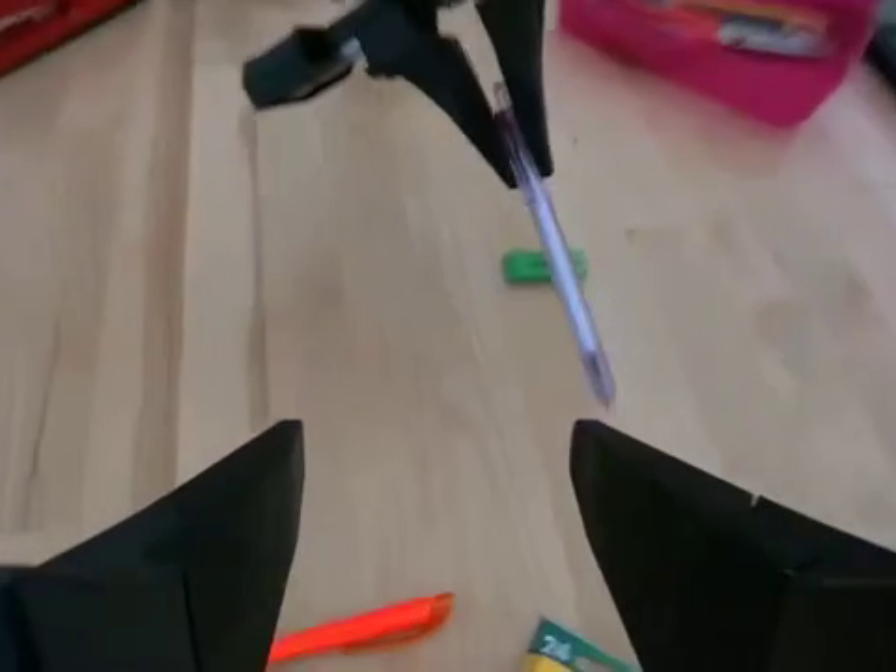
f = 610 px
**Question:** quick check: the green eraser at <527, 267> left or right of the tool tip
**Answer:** Right, I think.

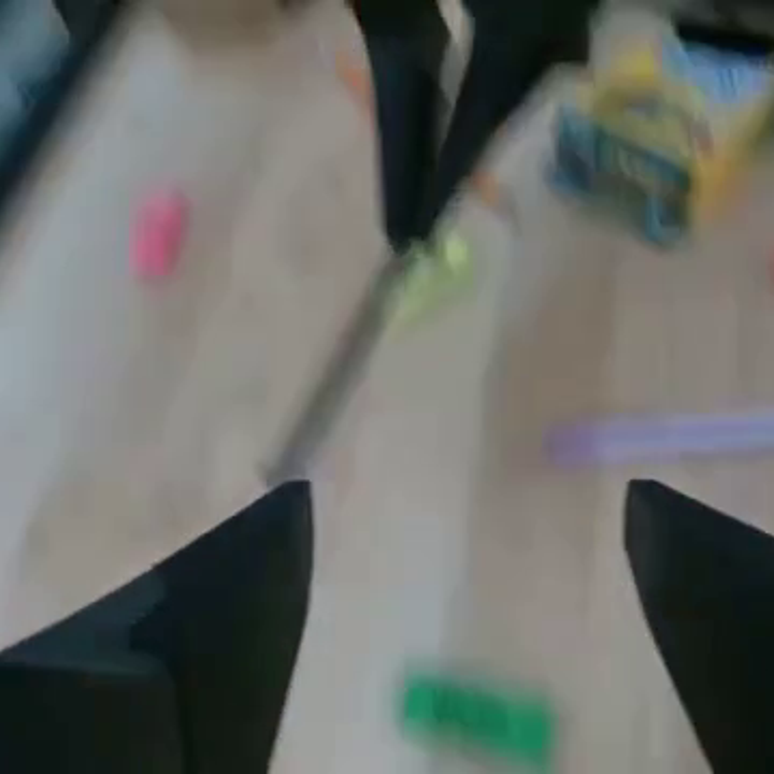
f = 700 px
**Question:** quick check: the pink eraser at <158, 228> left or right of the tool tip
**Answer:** Left, I think.

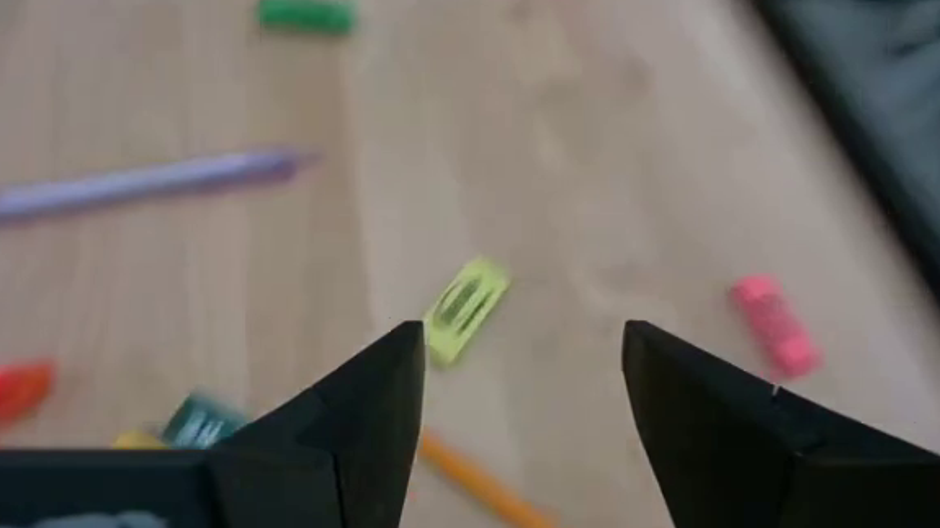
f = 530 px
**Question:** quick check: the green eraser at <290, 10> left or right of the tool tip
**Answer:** Left, I think.

